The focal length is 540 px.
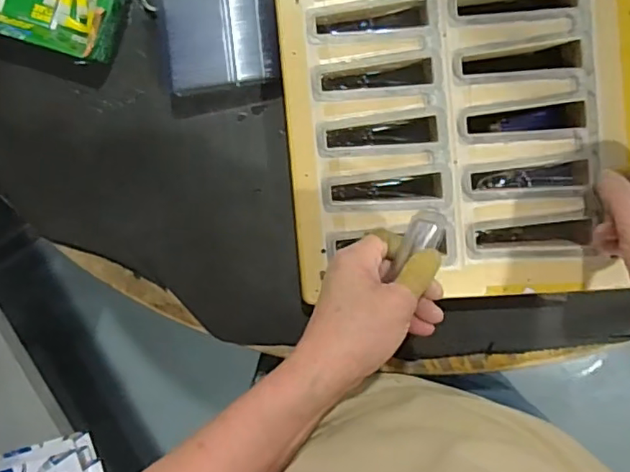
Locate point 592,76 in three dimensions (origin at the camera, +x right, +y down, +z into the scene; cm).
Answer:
(22.0, -13.2, 46.5)

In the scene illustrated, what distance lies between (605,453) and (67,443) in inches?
44.40

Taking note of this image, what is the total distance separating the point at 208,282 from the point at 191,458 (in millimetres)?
206

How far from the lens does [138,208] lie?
0.52m

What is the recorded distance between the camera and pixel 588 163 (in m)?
0.48

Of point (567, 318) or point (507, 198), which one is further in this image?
point (567, 318)

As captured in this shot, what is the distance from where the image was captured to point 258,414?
355 millimetres

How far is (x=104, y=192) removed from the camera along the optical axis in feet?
1.70

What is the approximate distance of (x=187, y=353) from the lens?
141.8 centimetres

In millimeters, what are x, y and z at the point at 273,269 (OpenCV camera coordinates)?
(-44, 30, 519)

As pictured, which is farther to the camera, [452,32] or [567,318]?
[567,318]

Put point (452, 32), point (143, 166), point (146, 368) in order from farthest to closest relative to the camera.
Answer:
1. point (146, 368)
2. point (143, 166)
3. point (452, 32)

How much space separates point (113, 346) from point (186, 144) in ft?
3.19

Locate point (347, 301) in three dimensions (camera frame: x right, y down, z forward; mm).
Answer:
(19, 43, 376)

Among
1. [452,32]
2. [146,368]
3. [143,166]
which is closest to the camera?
[452,32]

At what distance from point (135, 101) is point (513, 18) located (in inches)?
13.59

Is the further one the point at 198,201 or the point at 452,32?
the point at 198,201

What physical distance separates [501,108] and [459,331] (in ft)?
0.67

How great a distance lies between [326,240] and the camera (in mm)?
484

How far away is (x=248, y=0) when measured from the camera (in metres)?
0.47

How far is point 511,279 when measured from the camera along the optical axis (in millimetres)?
496

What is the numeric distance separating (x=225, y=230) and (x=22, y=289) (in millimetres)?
917

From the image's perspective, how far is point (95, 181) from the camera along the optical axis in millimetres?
515
